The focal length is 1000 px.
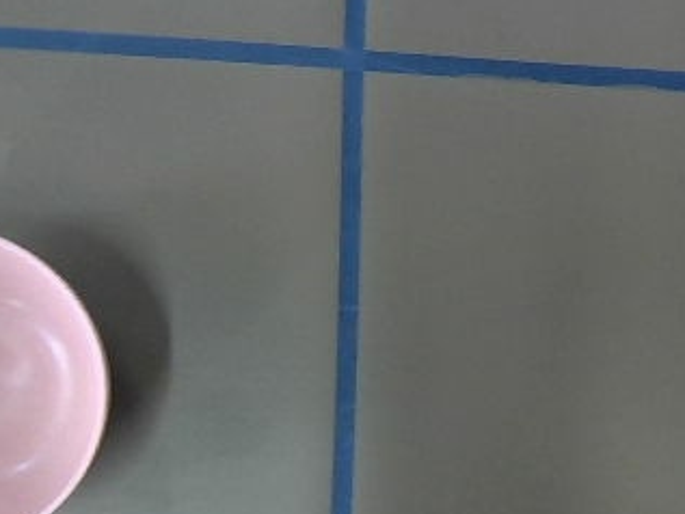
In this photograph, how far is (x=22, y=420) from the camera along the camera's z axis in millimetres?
471

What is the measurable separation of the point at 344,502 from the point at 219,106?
0.638 feet

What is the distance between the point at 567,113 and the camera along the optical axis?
1.577 ft

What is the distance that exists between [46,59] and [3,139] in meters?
0.042

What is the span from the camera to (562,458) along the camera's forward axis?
0.466m

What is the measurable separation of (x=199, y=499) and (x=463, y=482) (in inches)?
4.88

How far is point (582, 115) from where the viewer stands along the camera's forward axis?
48.0 cm

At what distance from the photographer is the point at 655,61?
1.578 feet

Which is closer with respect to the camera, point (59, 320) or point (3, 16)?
point (59, 320)

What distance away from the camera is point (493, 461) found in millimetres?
468

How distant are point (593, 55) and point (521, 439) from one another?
18.9cm

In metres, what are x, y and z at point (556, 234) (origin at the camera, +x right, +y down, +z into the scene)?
(0.103, -0.011, 0.476)

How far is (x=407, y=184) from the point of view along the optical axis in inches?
18.92

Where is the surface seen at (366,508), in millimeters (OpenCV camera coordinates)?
(11, 119, 468)

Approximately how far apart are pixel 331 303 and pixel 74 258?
0.119 meters

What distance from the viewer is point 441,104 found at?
48.3cm

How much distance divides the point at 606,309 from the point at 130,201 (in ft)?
0.752

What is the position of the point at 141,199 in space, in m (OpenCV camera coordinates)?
(-0.092, -0.026, 0.485)

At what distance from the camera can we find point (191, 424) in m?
0.475
